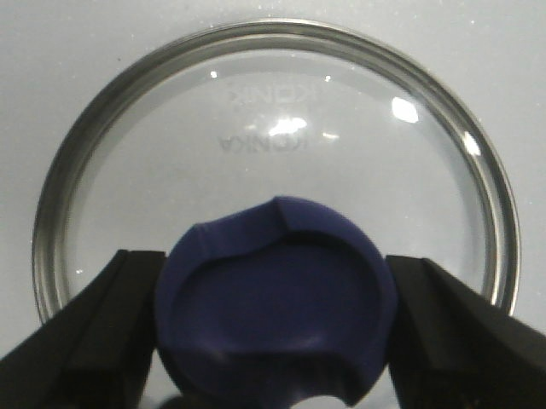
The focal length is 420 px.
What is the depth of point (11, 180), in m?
0.165
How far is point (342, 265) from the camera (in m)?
0.092
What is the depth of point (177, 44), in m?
0.154
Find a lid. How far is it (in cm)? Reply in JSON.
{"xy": [240, 115], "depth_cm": 16.1}
